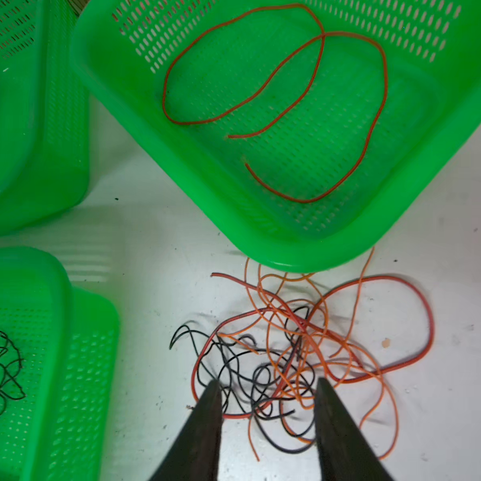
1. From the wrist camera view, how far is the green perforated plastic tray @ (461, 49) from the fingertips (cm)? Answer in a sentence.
The green perforated plastic tray @ (461, 49) sits 29.1 centimeters from the gripper's fingertips.
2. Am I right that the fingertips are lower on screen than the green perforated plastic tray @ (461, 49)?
Yes.
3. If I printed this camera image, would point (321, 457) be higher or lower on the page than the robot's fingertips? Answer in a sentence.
In the camera image, point (321, 457) appears lower than the robot's fingertips.
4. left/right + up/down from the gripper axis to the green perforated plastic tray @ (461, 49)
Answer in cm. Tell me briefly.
Go 16.9 centimeters right and 11.9 centimeters up.
